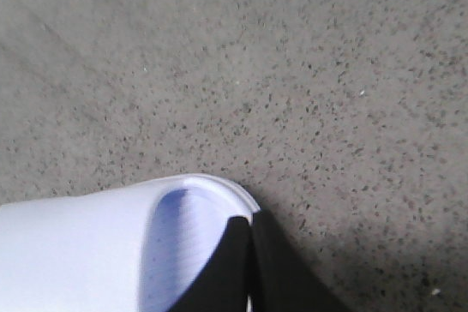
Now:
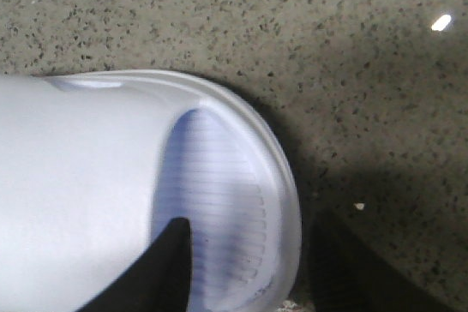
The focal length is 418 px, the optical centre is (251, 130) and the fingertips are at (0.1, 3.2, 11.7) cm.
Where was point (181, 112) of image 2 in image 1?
[168, 190]
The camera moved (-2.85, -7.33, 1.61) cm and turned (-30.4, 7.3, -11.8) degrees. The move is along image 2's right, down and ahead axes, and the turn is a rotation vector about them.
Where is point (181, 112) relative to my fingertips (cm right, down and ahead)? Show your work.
Match in image 1: (168, 190)
Lens distortion: small
With the camera's turn undone = (168, 190) rotated by (30.4, -7.3, 11.8) degrees = (114, -69)
Parallax in y = -69 - 112 = -181 px
Pixels from centre = -69 - 130 = -199 px
Depth = (focal length * move down - pixels from centre * move ahead) / parallax = (418 * (-7.33) - (-199) * 1.61) / (-181) = (-3063.94 - (-320.39)) / (-181) = -2743.55 / (-181) = 15.2 cm
Right of the camera = (x - centre x) * depth / focal length = (181 - 251) * 15.2 / 418 = -2.5 cm
Down from the camera = (y - centre y) * depth / focal length = (112 - 130) * 15.2 / 418 = -0.7 cm
From the fingertips = (right, down, depth) - fingertips = (-2.5, -0.7, 15.2) - (0.1, 3.2, 11.7) = (-2.6, -3.9, 3.5) cm
Is that point where the fingertips would close? no
